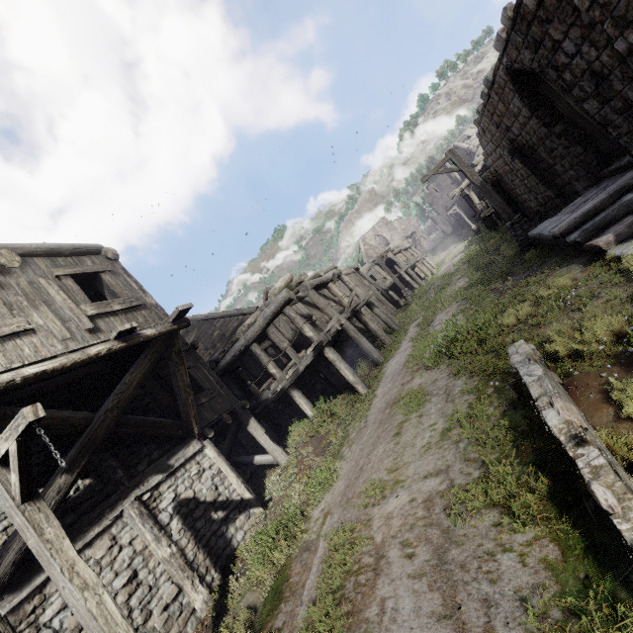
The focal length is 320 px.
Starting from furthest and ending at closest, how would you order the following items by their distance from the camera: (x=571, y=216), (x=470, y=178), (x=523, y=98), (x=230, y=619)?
(x=470, y=178), (x=523, y=98), (x=571, y=216), (x=230, y=619)

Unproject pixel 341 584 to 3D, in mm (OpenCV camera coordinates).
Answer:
(335, 3550, 4199)

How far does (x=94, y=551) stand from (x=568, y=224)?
1262cm

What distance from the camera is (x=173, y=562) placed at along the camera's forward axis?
22.4 ft

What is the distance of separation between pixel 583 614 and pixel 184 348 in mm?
11137

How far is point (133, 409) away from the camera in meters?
8.49

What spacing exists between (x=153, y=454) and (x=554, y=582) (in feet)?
27.5

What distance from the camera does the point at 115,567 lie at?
625cm

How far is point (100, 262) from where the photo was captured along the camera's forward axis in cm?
827

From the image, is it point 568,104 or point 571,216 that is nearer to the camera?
point 571,216

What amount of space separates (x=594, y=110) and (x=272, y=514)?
12.9 metres

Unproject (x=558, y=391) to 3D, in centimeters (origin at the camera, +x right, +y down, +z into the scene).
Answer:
(266, 82, 348)

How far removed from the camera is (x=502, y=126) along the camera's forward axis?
12.0m

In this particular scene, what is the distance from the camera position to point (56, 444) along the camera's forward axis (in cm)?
694

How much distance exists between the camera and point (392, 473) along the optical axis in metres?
5.48

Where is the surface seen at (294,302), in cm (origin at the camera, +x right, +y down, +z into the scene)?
(-119, -77, 1695)

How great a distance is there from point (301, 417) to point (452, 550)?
1267cm

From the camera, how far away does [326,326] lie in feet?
41.7

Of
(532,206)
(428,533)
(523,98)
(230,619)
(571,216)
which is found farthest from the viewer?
(532,206)

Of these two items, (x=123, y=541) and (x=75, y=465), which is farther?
(x=123, y=541)

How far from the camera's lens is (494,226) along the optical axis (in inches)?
1023

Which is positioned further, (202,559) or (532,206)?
(532,206)

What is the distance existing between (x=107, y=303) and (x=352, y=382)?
25.7 feet
